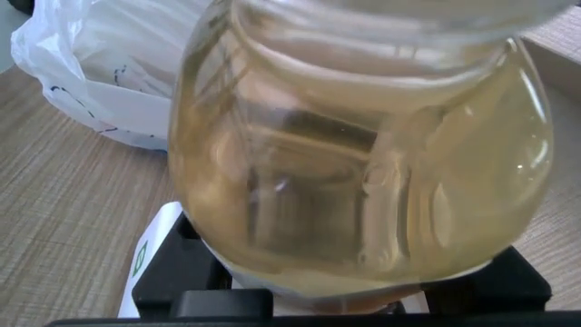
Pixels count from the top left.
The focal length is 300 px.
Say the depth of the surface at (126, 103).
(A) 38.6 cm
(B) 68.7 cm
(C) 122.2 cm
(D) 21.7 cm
D
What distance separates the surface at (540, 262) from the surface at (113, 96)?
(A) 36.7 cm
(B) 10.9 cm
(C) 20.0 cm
A
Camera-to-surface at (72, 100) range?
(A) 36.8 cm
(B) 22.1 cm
B
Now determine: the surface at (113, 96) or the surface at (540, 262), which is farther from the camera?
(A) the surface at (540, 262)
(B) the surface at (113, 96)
A
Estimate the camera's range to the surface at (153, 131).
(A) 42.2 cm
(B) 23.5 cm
B
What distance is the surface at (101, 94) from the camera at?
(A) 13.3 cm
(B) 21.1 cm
B
